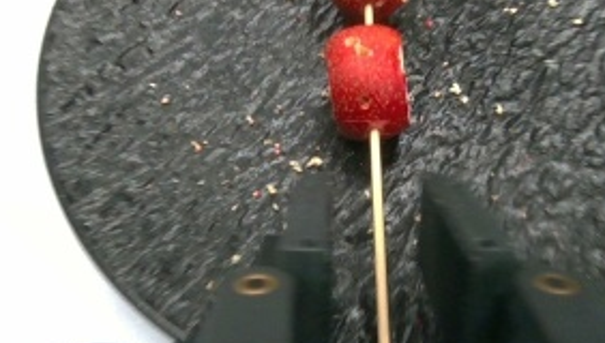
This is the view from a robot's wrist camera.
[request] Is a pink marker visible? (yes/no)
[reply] No
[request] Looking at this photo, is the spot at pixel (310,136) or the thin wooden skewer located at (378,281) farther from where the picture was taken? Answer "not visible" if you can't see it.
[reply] spot at pixel (310,136)
